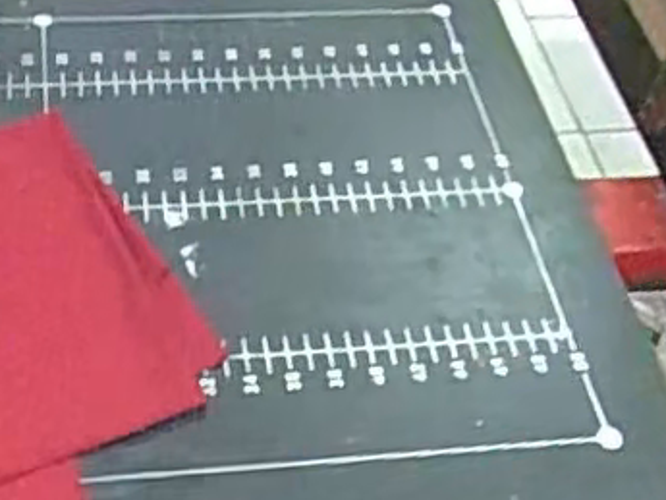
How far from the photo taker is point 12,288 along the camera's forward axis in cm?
59.7

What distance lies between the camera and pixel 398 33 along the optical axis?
76.1 centimetres

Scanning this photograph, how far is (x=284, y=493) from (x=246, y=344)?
79 millimetres

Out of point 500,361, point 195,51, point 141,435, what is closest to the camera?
point 141,435

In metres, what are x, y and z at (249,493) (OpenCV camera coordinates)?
(-0.036, 0.105, 0.524)

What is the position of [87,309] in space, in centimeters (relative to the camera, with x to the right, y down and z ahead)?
(-12.2, 3.0, 59.4)

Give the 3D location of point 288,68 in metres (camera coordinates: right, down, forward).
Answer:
(-0.027, -0.109, 0.720)

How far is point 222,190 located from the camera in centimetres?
64.6

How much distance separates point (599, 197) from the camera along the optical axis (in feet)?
2.247

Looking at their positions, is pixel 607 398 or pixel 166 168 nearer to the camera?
pixel 607 398

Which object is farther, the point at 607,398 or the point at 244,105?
the point at 244,105

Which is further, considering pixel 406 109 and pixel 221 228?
pixel 406 109

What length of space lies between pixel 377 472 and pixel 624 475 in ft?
0.369

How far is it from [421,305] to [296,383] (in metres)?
0.079

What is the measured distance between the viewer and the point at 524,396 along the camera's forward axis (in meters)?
0.582

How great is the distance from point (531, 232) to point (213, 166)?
0.578 ft

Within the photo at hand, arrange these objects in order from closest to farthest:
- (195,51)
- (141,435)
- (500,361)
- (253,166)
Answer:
(141,435) < (500,361) < (253,166) < (195,51)

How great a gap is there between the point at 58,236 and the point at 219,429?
142mm

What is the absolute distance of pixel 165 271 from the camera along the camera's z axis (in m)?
0.603

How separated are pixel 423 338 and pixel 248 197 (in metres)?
0.126

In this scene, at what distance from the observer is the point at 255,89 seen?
0.707m

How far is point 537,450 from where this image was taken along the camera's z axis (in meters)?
0.559

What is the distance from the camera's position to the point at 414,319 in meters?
0.599
